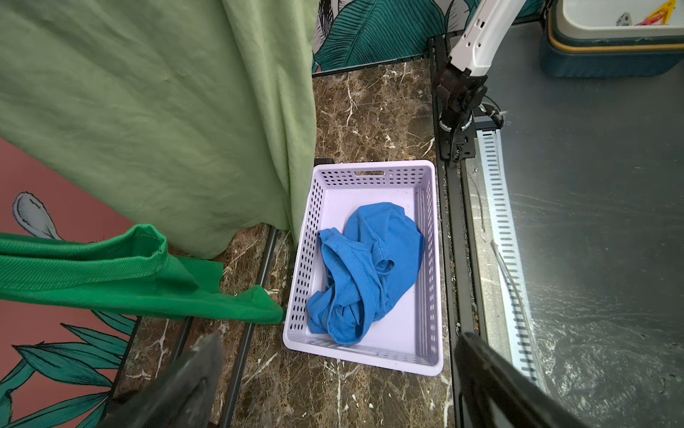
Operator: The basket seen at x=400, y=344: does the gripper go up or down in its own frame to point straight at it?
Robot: Move down.
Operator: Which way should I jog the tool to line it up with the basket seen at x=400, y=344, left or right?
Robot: Right, no doubt.
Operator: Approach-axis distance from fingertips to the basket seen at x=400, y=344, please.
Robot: The basket seen at x=400, y=344: 0.220 m.
